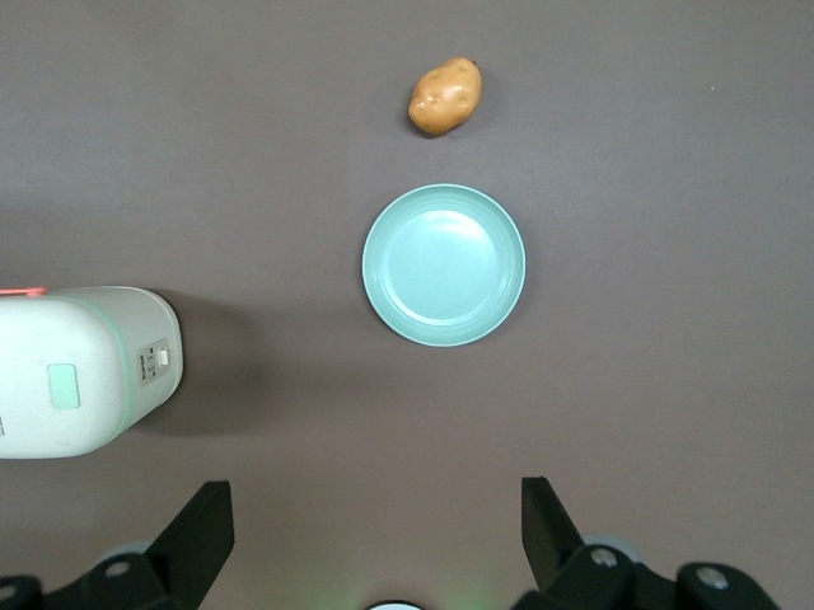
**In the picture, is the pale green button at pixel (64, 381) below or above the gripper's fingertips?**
In the picture, the pale green button at pixel (64, 381) is above the gripper's fingertips.

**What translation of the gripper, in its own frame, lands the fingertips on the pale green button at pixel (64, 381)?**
It's 32.2 cm left, 5.7 cm down and 29.8 cm forward.

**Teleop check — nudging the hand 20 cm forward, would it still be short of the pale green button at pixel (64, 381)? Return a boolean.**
true

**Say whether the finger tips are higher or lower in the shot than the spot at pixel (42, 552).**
The finger tips are higher in the shot.

